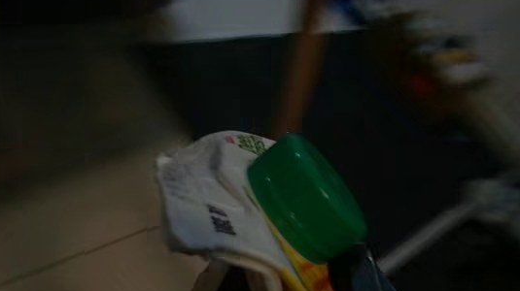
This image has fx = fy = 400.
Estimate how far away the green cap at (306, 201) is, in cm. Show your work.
Actual size ≈ 2.4 cm
Endpoints: (269, 151), (344, 251)
Size in the image = √((344 − 269)² + (251 − 151)²) = 125 px
Distance = focal length × actual size / size in the image = 400 × 2.4 / 125 = 7.7 cm
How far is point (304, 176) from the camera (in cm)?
7.4
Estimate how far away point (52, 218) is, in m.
0.838
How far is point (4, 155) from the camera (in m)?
0.858
